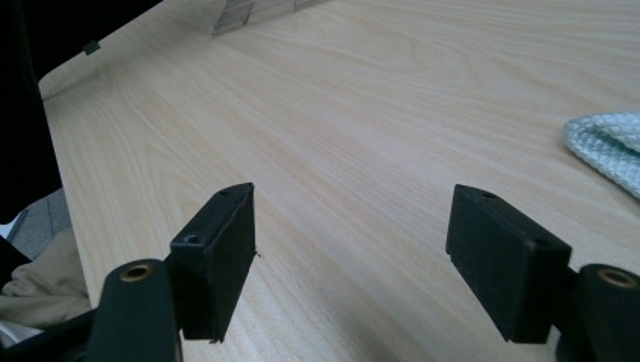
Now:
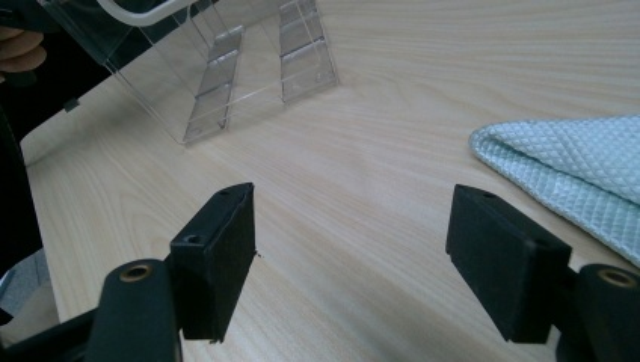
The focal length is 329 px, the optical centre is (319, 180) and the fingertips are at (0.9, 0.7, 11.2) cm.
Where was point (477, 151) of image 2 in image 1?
[573, 144]
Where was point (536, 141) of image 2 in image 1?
out of view
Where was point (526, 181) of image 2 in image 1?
[637, 185]
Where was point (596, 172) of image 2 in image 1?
out of view
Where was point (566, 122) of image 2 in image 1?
out of view
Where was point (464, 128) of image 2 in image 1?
[551, 115]
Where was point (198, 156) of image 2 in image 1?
[229, 113]
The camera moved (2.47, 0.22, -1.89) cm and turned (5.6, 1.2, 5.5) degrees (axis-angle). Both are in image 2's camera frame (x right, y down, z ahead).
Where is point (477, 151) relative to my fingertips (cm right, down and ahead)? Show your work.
Match in image 1: (573, 144)
Lens distortion: small
Without the rotation = (573, 144) rotated by (-5.6, -1.2, -5.5) degrees = (557, 153)
Disparity in x = 557 - 477 = 80 px
Pixels from centre = 557 - 319 = 238 px
Depth = (focal length * move right - pixels from centre * move ahead) / disparity = (329 * 2.47 - 238 * (-1.89)) / 80 = (812.63 - (-449.82)) / 80 = 1262.45 / 80 = 15.8 cm
Right of the camera = (x - centre x) * depth / focal length = (477 - 319) * 15.8 / 329 = 7.6 cm
Down from the camera = (y - centre y) * depth / focal length = (151 - 180) * 15.8 / 329 = -1.4 cm
From the fingertips = (right, down, depth) - fingertips = (7.6, -1.4, 15.8) - (0.9, 0.7, 11.2) = (6.7, -2.1, 4.6) cm
Between the fingers? no
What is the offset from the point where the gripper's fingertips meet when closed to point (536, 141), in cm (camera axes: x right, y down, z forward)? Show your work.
Match in image 1: out of view, so can't triangulate
Depth: about 13.8 cm
Right of the camera = (x - centre x) * depth / focal length = (536 - 319) * 13.8 / 329 = 9.1 cm
Down from the camera = (y - centre y) * depth / focal length = (141 - 180) * 13.8 / 329 = -1.6 cm
From the fingertips = (right, down, depth) - fingertips = (9.1, -1.6, 13.8) - (0.9, 0.7, 11.2) = (8.2, -2.3, 2.6) cm
Between the fingers? no
